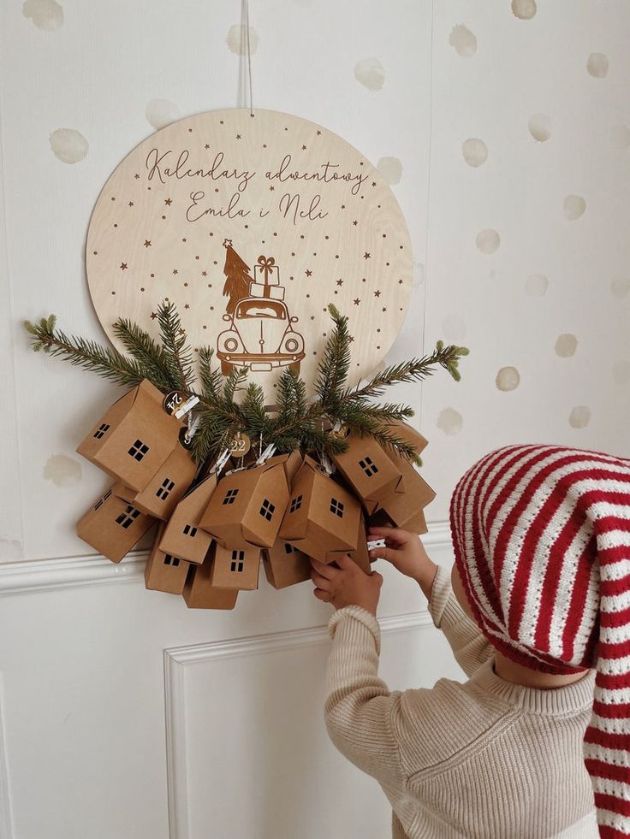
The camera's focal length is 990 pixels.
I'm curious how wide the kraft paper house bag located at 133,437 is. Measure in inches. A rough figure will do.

~4 in.

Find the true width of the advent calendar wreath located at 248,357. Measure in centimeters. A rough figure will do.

~54 cm.

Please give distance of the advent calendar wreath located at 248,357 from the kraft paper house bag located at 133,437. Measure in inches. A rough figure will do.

~8 in.

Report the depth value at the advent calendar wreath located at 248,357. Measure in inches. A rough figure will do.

~50 in.

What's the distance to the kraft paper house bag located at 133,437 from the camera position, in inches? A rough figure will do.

~46 in.

